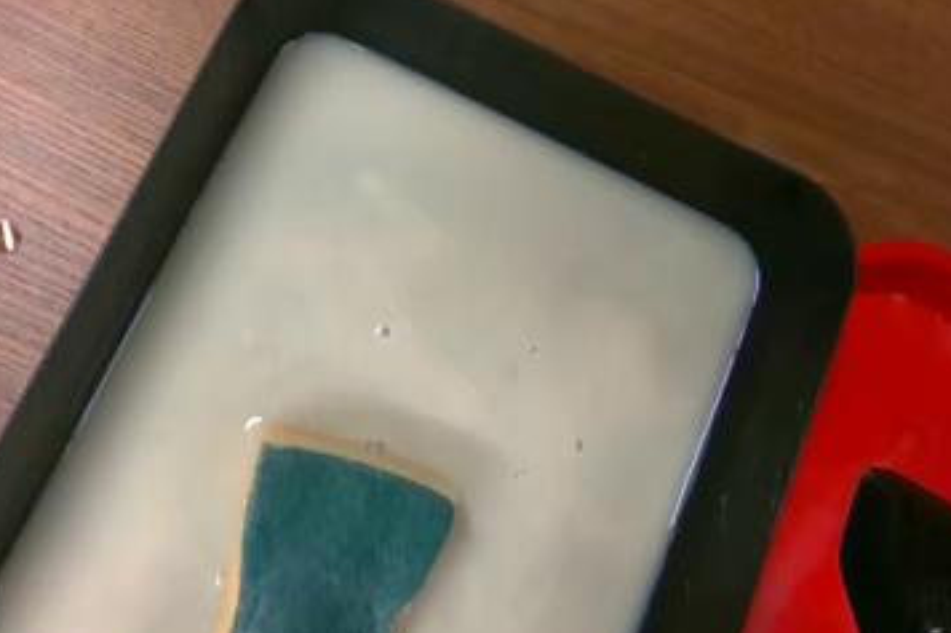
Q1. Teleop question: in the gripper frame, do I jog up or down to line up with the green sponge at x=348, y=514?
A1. Down.

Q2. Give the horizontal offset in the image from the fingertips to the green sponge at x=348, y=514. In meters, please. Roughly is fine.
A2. Left 0.02 m.

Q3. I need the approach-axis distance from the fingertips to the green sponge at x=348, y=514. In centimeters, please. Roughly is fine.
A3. 11 cm.

